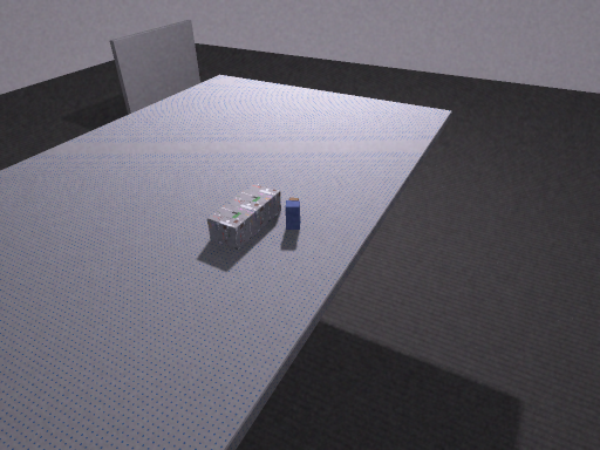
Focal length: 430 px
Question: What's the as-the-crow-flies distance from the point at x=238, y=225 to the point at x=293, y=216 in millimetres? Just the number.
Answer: 119

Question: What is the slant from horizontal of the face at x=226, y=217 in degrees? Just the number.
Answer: 1

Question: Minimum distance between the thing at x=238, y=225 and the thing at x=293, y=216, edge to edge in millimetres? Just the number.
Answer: 36

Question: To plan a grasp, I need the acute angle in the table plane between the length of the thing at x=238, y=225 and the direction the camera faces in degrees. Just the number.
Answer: 31

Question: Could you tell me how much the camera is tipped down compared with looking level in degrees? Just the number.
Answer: 35

